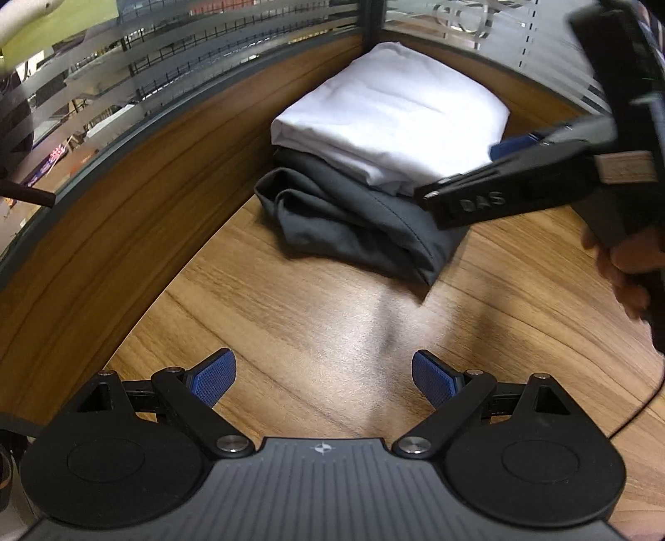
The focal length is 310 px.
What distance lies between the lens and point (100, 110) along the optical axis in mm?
152

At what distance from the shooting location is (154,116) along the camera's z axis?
195mm

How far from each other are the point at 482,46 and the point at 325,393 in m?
0.492

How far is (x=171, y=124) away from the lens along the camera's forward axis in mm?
208

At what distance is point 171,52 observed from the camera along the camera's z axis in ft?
0.582

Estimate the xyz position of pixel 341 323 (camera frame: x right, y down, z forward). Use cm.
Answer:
(1.0, 3.8, 27.0)

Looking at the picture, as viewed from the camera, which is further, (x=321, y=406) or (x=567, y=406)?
(x=321, y=406)

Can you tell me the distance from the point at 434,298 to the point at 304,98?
10.50 inches

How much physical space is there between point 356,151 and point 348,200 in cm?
4.9

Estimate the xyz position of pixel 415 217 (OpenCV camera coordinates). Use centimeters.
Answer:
(8.0, -5.9, 28.7)

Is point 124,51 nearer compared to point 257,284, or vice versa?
point 124,51

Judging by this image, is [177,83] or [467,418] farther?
[177,83]

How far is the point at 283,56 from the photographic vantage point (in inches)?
10.91

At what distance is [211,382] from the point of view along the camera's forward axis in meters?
0.108

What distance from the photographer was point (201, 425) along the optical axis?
0.215 feet

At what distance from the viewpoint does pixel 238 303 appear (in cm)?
27.8

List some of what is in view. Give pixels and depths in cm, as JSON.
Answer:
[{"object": "wooden bench", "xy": [291, 300], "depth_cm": 28.0}, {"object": "white garment", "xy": [391, 120], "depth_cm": 29.4}, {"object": "dark grey garment", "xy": [353, 220], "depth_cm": 28.5}]

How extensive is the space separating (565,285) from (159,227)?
434 millimetres
